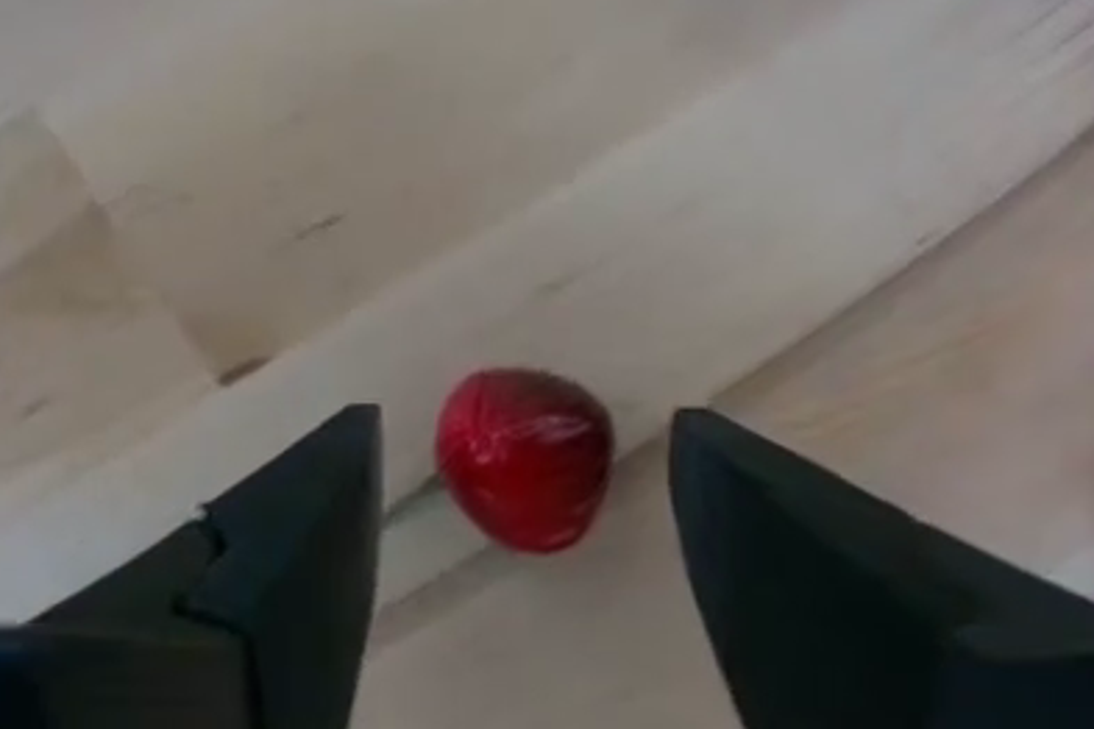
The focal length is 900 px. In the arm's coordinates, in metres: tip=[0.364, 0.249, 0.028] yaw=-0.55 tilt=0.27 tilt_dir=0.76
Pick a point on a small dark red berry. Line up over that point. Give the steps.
Small dark red berry: at (524, 454)
Going straight down, the gripper lands at: (525, 436)
Gap right in the image ≈ 0.000 m
Gap up in the image ≈ -0.001 m
Image right, in the arm's axes = (cos(yaw), sin(yaw)) = (cos(-0.55), sin(-0.55)) = (0.853, -0.523)
Image up, in the arm's axes = (-sin(yaw), cos(yaw)) = (0.523, 0.853)
Move = gap right * image right + gap up * image up = 0.000 * (0.853, -0.523) + (-0.001) * (0.523, 0.853) = (-0.001, -0.001) m
Target = tip + move = (0.364, 0.249) + (-0.001, -0.001) = (0.363, 0.248) m
Distance to move = sqrt((-0.001)^2 + (-0.001)^2) = 0.001 m
Lined up before moving (within 0.02 m)? 0.001 < 0.02, so yes
